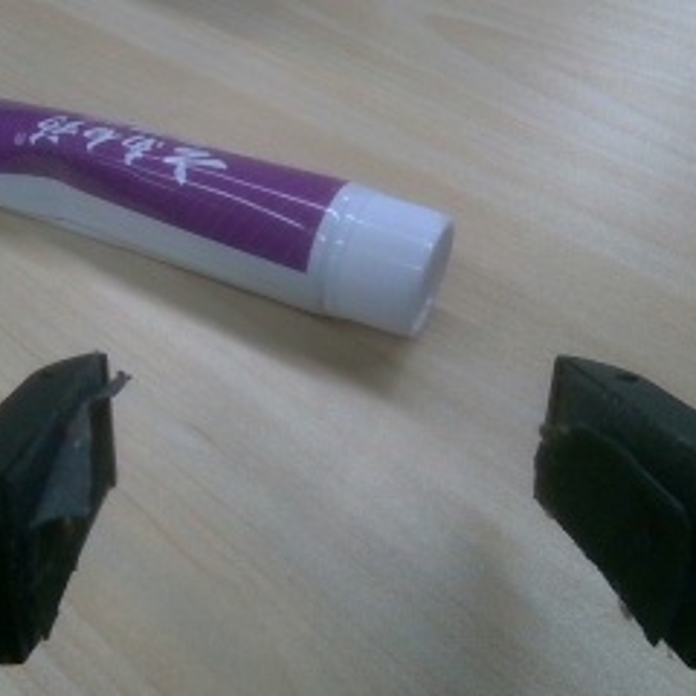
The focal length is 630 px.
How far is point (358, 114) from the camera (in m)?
0.193
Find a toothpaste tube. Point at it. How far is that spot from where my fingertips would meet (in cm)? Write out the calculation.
Where the fingertips would meet: pixel (318, 384), depth ≈ 11.2 cm
Toothpaste tube: pixel (285, 230), depth ≈ 13.0 cm
Ahead = object depth - fingertip depth = 13.0 - 11.2 = 1.8 cm
Right of the fingertips ≈ -0.5 cm
Down from the fingertips ≈ -3.1 cm
Total distance = √(ahead² + right² + down²) = √(1.8² + (-0.5)² + (-3.1)²) = 3.6 cm
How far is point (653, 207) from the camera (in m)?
0.166
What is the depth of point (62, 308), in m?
0.165
